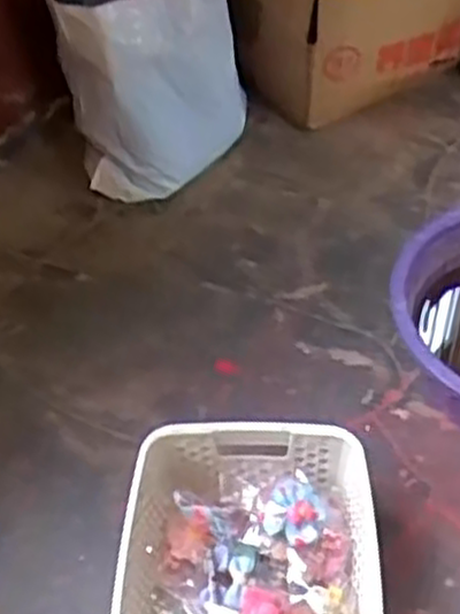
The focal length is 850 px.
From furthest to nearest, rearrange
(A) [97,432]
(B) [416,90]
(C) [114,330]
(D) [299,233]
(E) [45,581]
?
(B) [416,90] → (D) [299,233] → (C) [114,330] → (A) [97,432] → (E) [45,581]

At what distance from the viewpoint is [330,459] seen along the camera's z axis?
29.18 inches

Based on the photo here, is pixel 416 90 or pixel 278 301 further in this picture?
pixel 416 90

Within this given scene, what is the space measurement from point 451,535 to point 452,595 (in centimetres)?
5.5

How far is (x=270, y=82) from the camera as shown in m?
1.24

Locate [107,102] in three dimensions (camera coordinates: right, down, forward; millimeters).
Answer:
(-152, -253, 1058)

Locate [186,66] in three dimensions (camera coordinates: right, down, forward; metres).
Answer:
(-0.053, -0.296, 1.054)

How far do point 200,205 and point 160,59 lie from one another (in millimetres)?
200

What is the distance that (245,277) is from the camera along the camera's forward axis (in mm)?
1046

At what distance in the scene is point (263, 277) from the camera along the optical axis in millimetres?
1040

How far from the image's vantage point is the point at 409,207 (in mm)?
1105

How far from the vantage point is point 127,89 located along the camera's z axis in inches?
40.32

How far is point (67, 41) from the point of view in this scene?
40.63 inches

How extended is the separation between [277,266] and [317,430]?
369 mm

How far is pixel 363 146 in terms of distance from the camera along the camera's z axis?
120.6cm

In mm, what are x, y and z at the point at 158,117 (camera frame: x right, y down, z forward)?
(-90, -237, 1072)

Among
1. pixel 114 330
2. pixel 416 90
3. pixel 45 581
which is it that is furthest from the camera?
pixel 416 90

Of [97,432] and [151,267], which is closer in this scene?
[97,432]

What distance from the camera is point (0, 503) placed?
2.714 feet

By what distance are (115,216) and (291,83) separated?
0.33m

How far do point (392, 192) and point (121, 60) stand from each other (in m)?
0.39

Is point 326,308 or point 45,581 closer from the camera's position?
point 45,581

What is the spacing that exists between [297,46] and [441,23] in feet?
0.65
